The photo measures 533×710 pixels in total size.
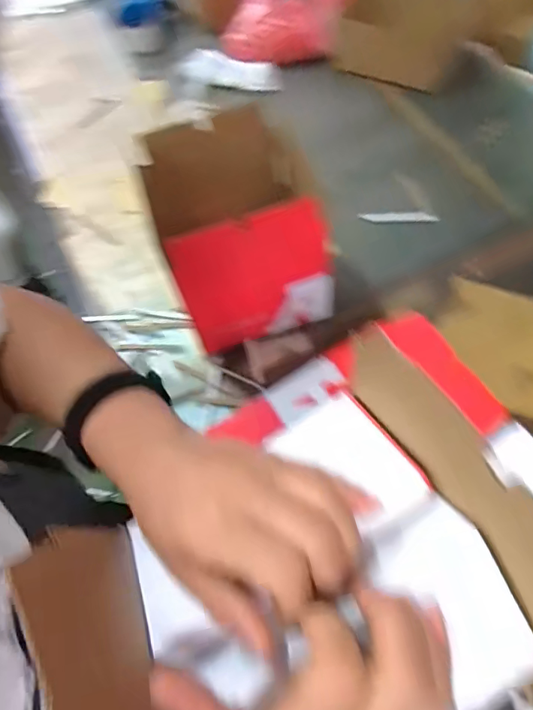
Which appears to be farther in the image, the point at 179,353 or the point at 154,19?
the point at 154,19

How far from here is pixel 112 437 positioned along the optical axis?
285 mm

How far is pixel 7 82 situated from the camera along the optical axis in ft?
3.15

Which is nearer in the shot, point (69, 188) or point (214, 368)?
point (214, 368)

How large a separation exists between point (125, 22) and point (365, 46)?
532 mm

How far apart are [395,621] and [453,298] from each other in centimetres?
49.8

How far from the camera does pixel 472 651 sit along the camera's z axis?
1.465ft

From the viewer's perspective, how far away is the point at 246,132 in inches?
23.15

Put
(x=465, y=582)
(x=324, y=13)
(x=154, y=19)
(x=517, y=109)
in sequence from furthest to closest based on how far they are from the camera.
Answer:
(x=154, y=19)
(x=324, y=13)
(x=517, y=109)
(x=465, y=582)

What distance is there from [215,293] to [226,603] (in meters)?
0.40

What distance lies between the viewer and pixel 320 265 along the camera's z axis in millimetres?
565

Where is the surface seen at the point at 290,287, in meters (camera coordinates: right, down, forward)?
(0.029, -0.081, 0.580)

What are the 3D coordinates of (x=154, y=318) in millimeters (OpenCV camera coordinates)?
(-158, -51, 681)

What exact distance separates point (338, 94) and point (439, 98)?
0.573 feet

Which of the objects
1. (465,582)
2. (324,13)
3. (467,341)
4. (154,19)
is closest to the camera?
(465,582)

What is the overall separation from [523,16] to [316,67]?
0.53 m

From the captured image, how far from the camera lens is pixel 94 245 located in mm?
762

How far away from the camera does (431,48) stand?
0.94m

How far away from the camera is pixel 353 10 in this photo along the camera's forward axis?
865 millimetres

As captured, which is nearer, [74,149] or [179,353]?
[179,353]

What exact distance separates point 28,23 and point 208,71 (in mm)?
538

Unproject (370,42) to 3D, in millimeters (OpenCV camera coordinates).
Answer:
(194, -584, 902)

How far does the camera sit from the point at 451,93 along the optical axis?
0.83 m
